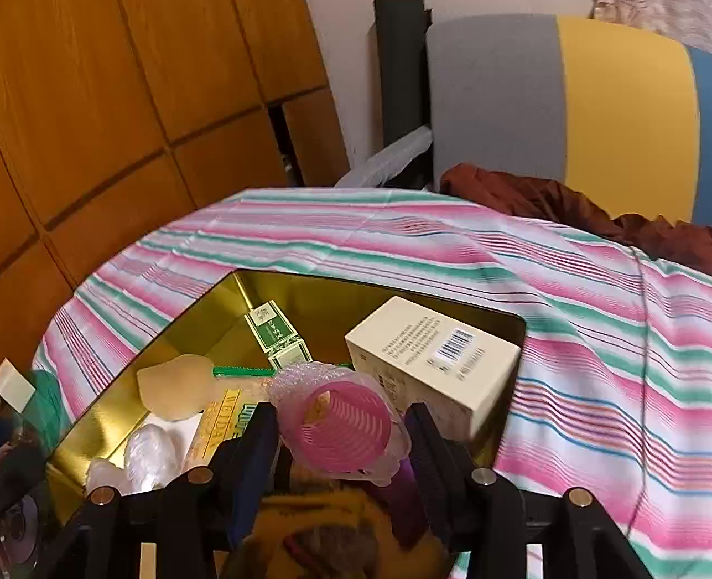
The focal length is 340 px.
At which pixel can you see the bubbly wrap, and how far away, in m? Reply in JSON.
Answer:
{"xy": [304, 378], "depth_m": 0.128}

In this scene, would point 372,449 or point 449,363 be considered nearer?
point 372,449

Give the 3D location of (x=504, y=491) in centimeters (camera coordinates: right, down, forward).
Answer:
(3.7, 4.8, 6.6)

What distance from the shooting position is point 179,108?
712 mm

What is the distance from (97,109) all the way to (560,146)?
42.94 inches

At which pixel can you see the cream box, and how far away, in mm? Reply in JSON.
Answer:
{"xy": [436, 359], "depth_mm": 180}

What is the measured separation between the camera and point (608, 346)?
0.205m

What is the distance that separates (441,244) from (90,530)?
1.173 feet

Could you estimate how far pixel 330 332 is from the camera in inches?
11.34

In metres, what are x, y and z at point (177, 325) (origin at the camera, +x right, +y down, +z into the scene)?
(-0.160, 0.030, 0.274)

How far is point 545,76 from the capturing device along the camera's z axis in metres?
0.615

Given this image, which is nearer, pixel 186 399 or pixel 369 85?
pixel 186 399

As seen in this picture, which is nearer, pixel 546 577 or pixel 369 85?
pixel 546 577

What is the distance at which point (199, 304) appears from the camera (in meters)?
0.293

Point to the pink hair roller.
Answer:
[342, 425]

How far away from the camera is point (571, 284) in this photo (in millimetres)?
267

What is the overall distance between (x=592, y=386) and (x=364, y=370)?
0.512ft

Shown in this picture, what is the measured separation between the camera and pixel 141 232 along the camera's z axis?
706 millimetres

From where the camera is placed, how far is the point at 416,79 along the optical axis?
0.882 metres

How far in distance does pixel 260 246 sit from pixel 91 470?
35.8cm
